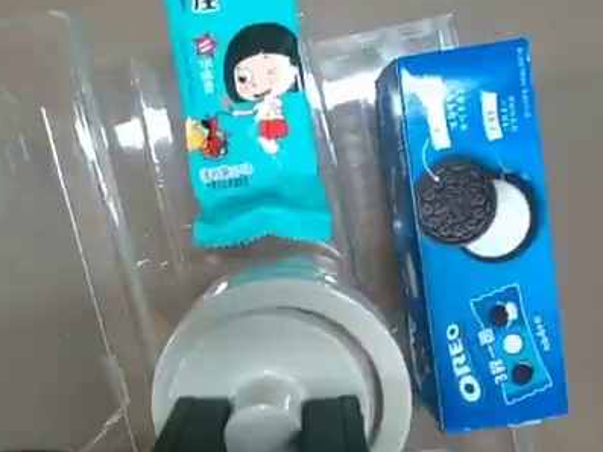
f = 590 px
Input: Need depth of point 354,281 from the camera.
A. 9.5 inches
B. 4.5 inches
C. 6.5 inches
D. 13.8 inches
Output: D. 13.8 inches
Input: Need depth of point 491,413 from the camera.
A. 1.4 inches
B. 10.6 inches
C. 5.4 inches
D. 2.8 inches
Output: B. 10.6 inches
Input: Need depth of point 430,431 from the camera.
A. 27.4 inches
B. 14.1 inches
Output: B. 14.1 inches
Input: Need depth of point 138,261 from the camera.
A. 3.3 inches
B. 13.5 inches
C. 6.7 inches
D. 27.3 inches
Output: B. 13.5 inches
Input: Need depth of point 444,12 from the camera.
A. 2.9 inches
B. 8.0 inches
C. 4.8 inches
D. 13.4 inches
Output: D. 13.4 inches
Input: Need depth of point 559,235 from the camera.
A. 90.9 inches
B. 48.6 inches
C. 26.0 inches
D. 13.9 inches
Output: D. 13.9 inches
